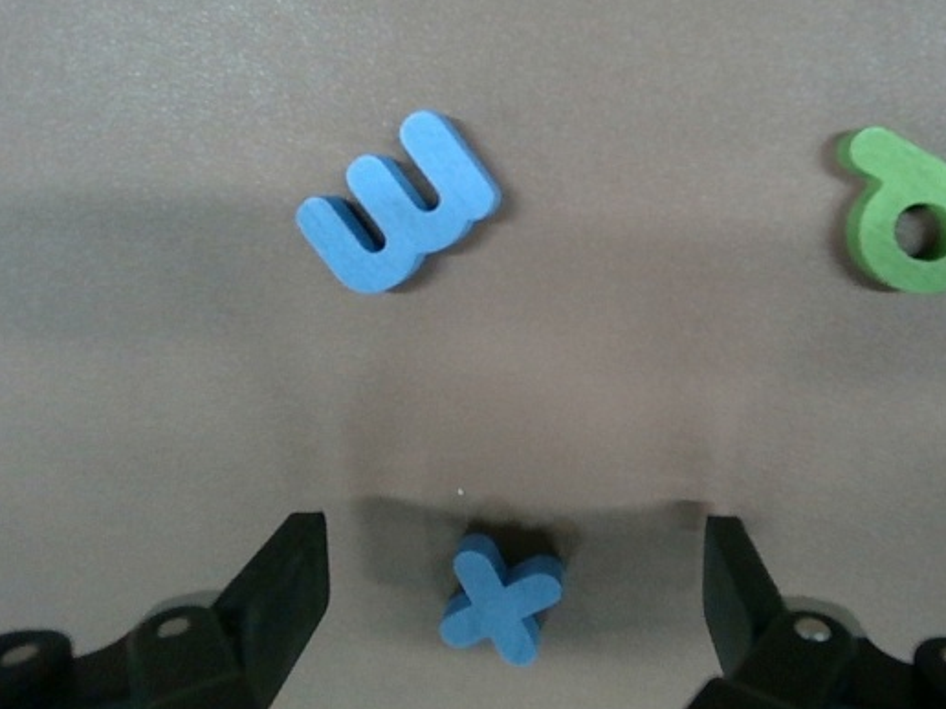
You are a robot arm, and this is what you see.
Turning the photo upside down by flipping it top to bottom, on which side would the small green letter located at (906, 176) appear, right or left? right
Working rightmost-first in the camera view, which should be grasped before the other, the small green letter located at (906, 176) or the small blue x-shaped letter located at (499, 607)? the small green letter
